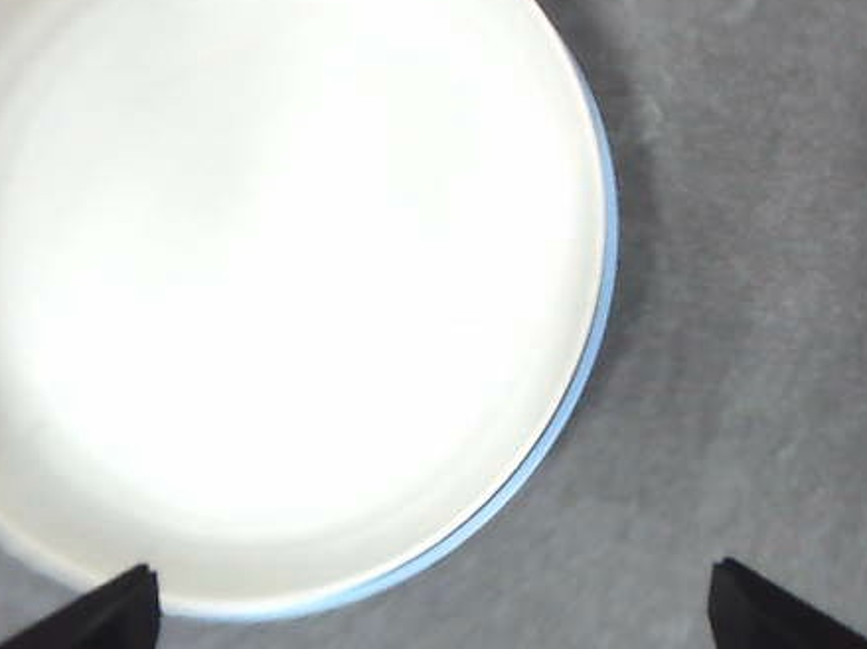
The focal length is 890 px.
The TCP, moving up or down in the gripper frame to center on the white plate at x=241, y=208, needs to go 0.9 in up.
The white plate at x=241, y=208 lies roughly 7.0 in from the fingertips.
